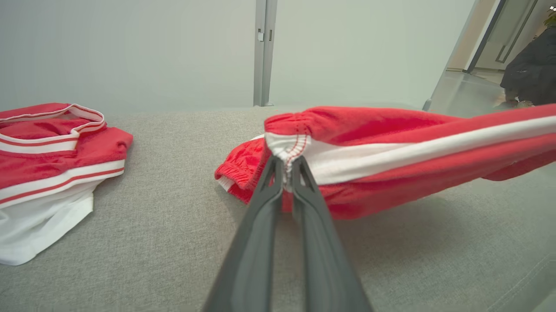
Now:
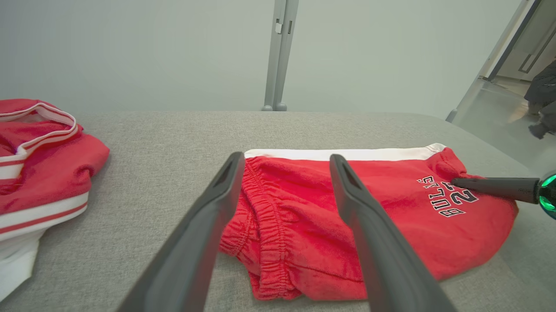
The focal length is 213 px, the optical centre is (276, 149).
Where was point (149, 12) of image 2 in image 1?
[147, 29]
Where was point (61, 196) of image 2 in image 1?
[109, 158]
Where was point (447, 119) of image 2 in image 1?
[423, 108]
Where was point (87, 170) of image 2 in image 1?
[122, 145]
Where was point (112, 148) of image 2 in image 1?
[133, 136]
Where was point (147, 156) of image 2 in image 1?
[161, 139]
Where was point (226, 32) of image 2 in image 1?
[215, 43]
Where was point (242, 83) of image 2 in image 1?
[232, 87]
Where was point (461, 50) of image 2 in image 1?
[427, 45]
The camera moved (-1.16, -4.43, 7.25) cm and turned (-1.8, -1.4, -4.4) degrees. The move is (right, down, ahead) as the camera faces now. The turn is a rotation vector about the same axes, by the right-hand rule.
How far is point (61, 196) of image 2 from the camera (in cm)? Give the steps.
Same point in image 1: (109, 158)
Lens distortion: too large to triangulate
Depth by eye ≈ 14.7 cm
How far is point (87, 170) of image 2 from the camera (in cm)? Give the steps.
Same point in image 1: (122, 145)
Lens distortion: too large to triangulate
Depth by eye ≈ 17.6 cm
